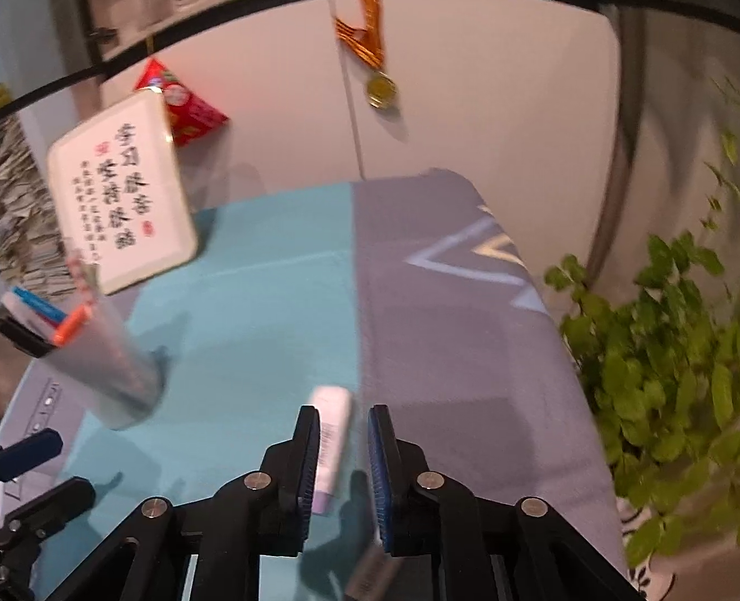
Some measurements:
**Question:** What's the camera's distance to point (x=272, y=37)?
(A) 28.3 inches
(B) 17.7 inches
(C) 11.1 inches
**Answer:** (B) 17.7 inches

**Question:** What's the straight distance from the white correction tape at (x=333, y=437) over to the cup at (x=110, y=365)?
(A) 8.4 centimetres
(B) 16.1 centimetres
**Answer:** (B) 16.1 centimetres

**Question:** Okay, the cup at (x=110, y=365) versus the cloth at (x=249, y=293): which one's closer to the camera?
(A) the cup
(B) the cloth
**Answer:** (A) the cup

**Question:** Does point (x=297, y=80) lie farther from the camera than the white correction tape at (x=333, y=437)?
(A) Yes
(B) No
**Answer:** (A) Yes

